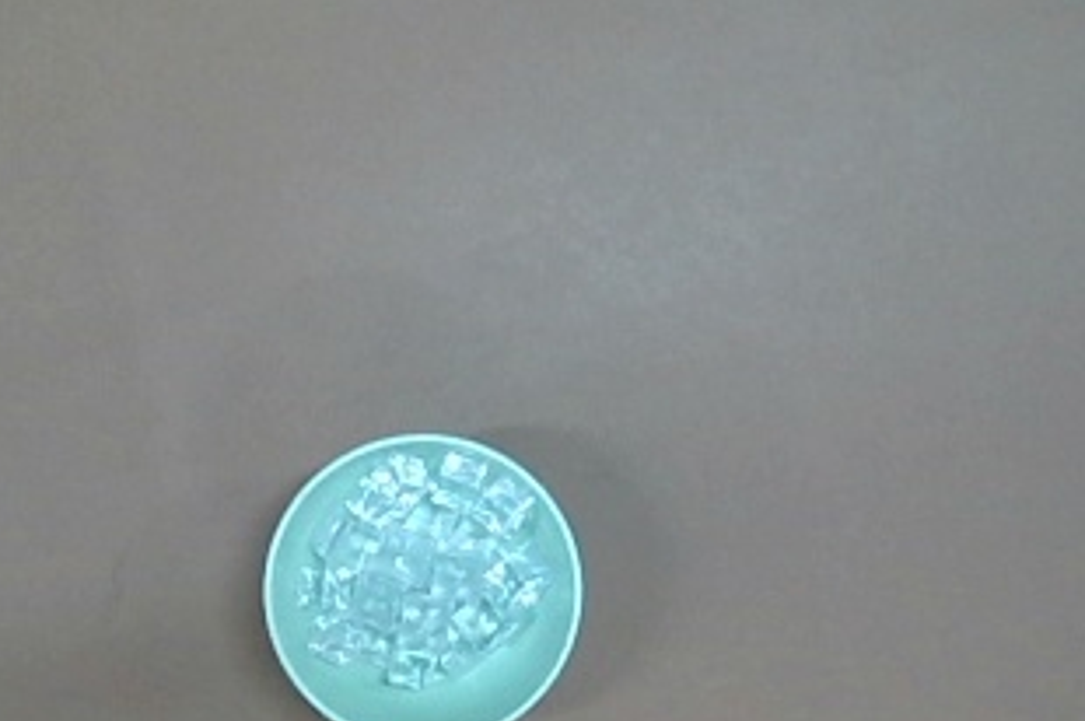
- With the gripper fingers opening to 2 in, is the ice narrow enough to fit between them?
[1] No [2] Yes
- [1]
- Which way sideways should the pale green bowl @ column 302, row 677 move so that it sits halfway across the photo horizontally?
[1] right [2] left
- [1]
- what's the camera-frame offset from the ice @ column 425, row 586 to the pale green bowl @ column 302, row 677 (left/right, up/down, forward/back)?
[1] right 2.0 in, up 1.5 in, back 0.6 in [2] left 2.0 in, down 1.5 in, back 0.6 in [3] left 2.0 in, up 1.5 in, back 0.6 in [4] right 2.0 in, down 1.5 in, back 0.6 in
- [2]
